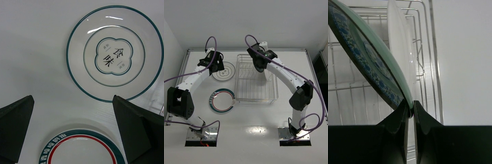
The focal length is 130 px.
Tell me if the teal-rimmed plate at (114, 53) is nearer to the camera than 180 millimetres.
No.
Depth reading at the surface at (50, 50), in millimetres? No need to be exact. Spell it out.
Three hundred four millimetres.
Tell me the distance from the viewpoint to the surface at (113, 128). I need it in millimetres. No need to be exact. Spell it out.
Three hundred seven millimetres.
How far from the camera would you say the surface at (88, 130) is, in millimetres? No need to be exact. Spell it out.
Three hundred four millimetres.
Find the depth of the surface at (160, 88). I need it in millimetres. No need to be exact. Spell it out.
Two hundred ninety-eight millimetres.
